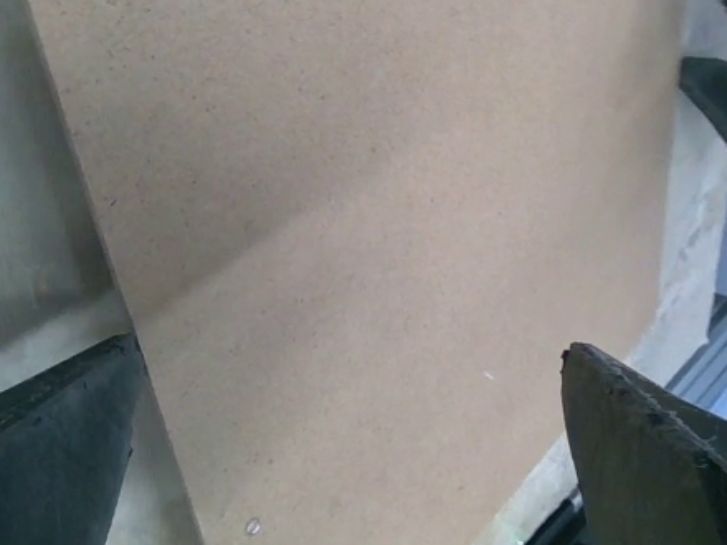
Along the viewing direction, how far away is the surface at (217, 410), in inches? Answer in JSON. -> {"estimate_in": 7.4}
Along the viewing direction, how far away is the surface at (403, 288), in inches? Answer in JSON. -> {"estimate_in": 9.2}
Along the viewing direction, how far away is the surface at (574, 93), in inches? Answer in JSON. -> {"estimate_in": 11.0}
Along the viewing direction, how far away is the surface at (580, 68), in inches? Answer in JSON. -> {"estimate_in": 10.9}
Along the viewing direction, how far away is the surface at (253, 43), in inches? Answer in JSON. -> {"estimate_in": 6.4}
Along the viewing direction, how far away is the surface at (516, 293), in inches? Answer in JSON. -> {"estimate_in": 11.4}
